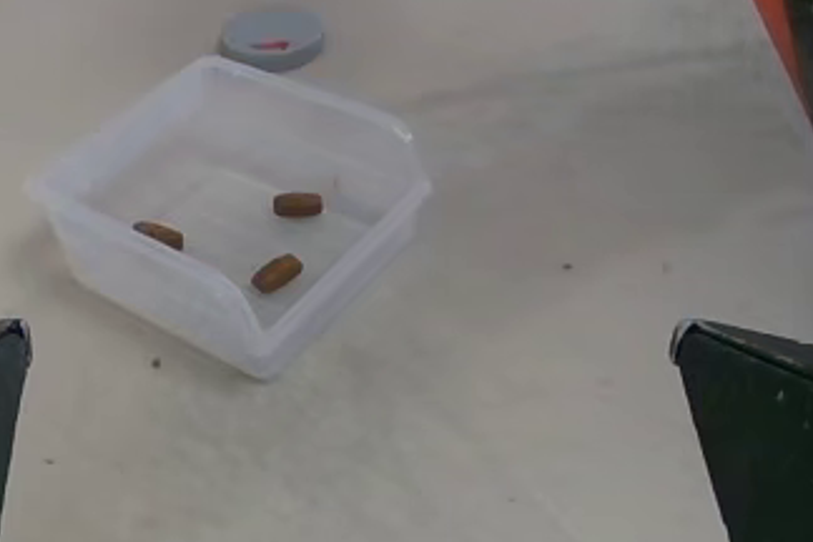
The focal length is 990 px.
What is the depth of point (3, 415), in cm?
9.5
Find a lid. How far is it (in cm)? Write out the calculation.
Location: (277, 33)
Edges: (219, 41), (324, 41)
Span in pixels = 324 − 219 = 105 px
Physical span ≈ 4.9 cm
Depth = focal length × physical span ÷ span in pixels = 990 × 4.9 ÷ 105 = 46.2 cm
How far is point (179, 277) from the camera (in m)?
0.303
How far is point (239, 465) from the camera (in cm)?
29.2
